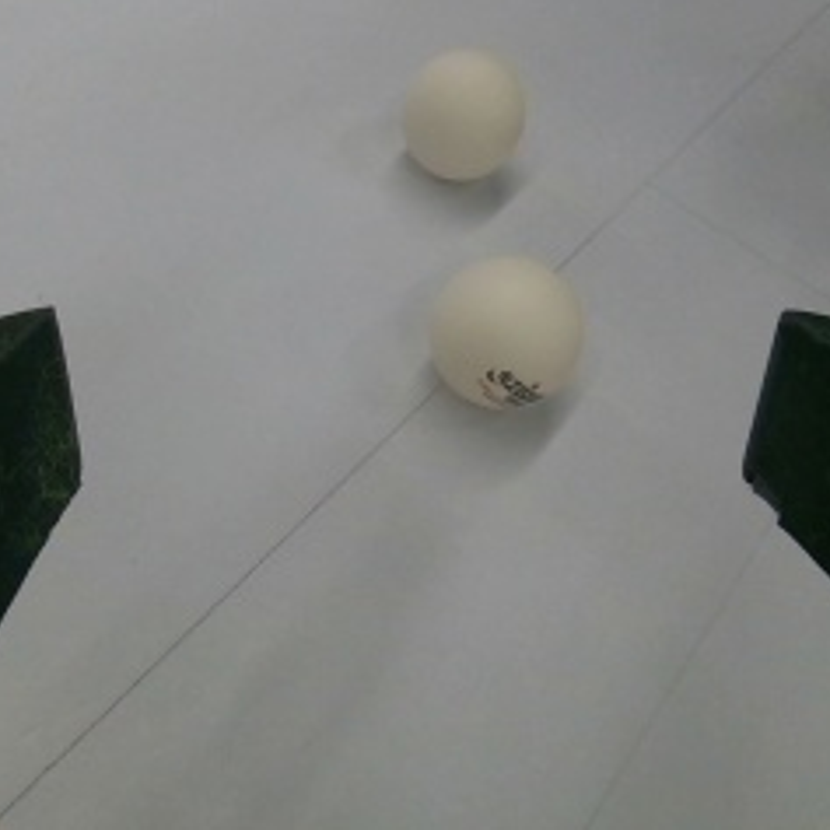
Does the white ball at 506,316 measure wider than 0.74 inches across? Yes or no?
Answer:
Yes
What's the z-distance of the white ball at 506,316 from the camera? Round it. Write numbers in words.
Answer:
Seven inches
